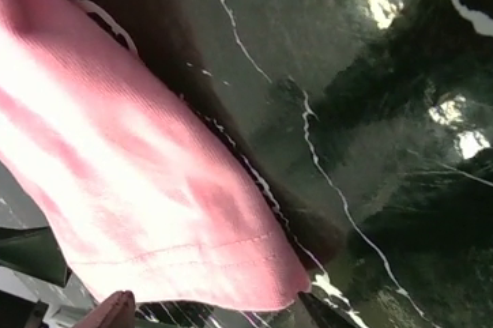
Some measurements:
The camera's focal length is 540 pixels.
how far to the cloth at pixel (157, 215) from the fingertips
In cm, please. 5.0 centimeters.
